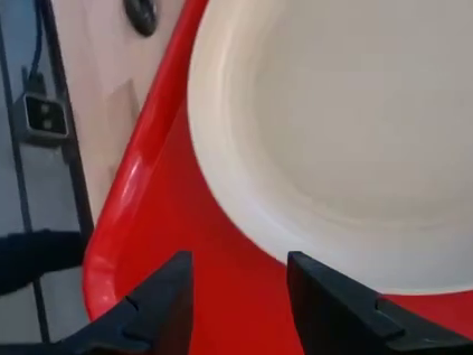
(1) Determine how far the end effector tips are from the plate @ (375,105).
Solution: Estimated at 16.3 cm.
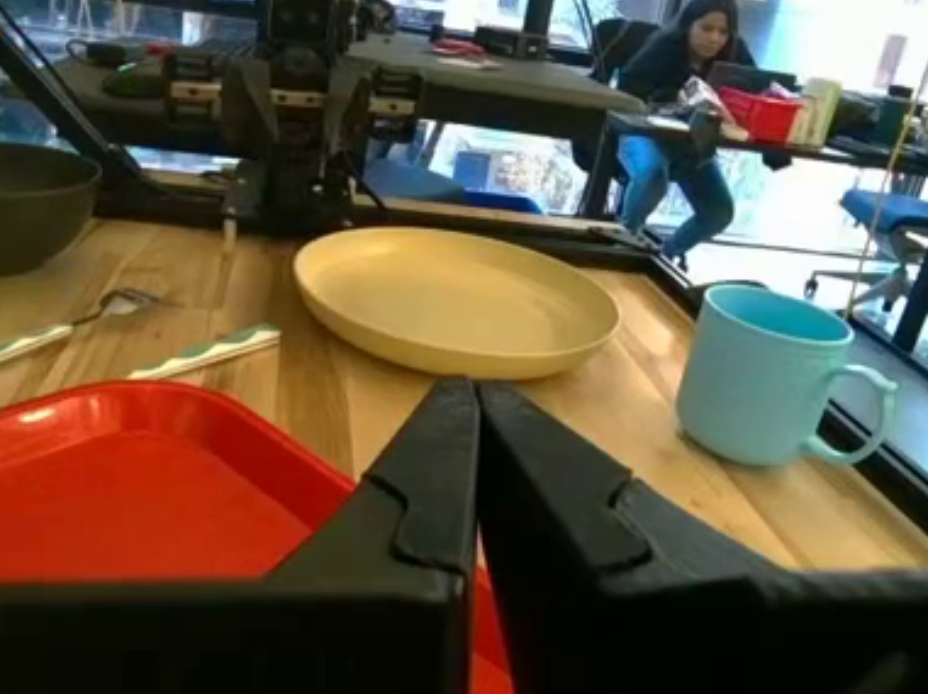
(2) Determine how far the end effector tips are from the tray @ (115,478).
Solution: Estimated at 31.2 cm.
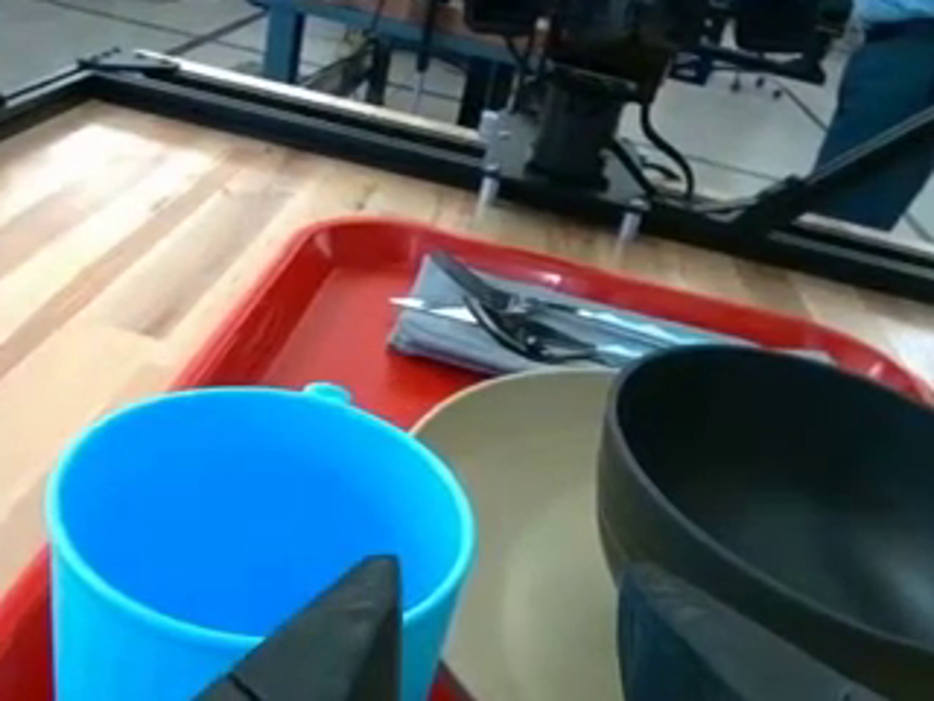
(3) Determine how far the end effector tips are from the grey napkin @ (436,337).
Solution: Estimated at 36.6 cm.
